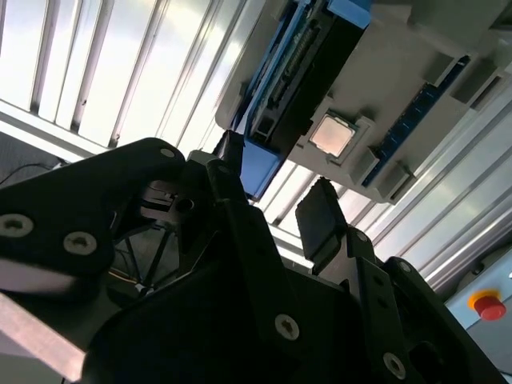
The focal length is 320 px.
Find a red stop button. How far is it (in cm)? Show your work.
Location: (491, 310)
Opposite edges: (479, 315), (500, 301)
Size in the image = sqrt((500 - 479)^2 + (315 - 301)^2) = 25 px
Actual size: about 2.9 cm
Depth = focal length * actual size / size in the image = 320 * 2.9 / 25 = 37.1 cm
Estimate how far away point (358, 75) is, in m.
0.278
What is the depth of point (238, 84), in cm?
28.5
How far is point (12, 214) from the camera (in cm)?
6.3
